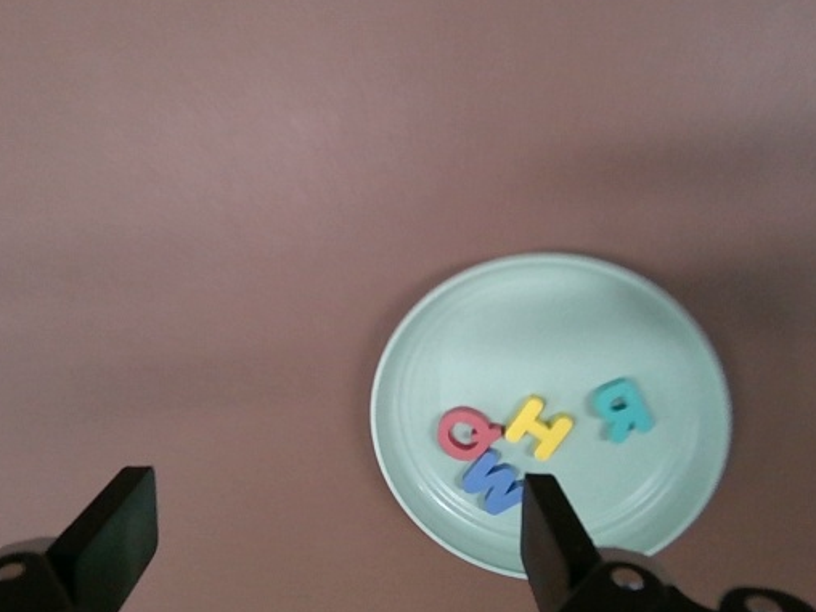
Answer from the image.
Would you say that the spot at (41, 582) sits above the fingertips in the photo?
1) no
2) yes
1) no
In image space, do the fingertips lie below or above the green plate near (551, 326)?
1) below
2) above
1) below
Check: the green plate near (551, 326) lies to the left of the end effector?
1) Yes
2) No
2) No
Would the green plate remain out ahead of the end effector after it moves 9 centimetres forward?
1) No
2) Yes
2) Yes
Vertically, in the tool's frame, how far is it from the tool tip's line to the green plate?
1.1 centimetres up
